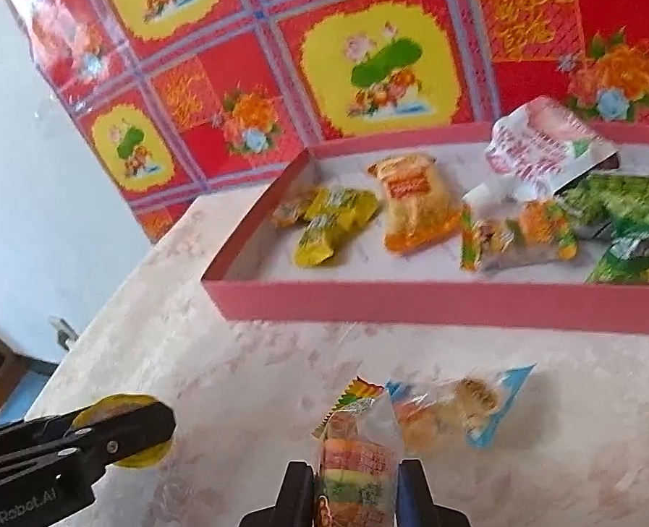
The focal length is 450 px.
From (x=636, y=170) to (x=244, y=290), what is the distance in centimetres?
27.5

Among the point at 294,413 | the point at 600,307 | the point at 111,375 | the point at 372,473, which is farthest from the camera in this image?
the point at 111,375

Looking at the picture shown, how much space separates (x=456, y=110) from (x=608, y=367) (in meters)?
0.22

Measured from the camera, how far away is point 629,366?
152 millimetres

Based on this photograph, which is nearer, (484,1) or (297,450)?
(297,450)

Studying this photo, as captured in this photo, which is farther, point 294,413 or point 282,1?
point 282,1

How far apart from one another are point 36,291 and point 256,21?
0.92 m

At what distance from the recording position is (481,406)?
137mm

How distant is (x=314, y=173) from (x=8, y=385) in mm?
1777

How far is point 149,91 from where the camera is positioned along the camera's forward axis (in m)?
0.39

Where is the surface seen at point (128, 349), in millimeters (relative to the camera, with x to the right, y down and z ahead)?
(-140, 55, 290)

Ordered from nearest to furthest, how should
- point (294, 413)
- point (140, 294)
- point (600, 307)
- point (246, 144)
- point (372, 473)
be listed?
point (372, 473) → point (600, 307) → point (294, 413) → point (140, 294) → point (246, 144)

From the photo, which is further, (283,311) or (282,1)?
(282,1)

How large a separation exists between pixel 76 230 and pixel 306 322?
0.58 metres

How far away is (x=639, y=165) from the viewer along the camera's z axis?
0.835 ft

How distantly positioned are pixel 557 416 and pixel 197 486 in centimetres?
16.2

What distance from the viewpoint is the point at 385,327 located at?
21.9 cm

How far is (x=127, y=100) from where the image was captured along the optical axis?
40.7cm

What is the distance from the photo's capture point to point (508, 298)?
17.8 centimetres

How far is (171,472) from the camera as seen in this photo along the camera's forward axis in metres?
0.19

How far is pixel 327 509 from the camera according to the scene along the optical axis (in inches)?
3.77

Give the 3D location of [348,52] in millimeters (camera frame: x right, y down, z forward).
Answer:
(15, -160, 306)

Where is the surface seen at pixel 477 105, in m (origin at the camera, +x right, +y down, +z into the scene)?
(0.106, -0.119, 0.296)
